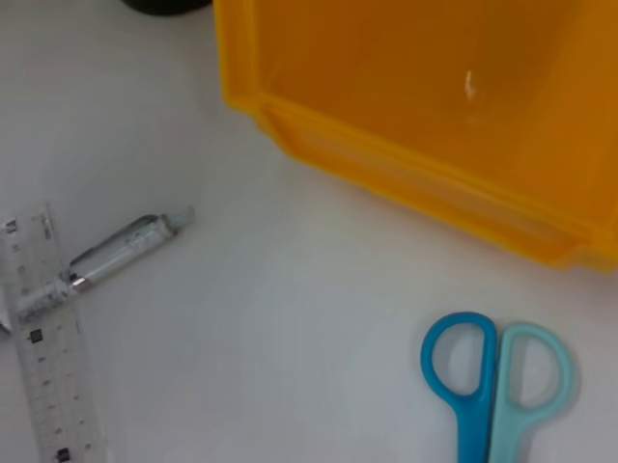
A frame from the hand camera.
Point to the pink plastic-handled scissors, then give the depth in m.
not in frame

Estimate how far from the lens the point at (x=544, y=39) is. Give it in m.
0.249

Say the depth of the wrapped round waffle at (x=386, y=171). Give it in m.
wrapped round waffle not found

please estimate depth for the point at (x=195, y=367)
Give it in m.
0.241

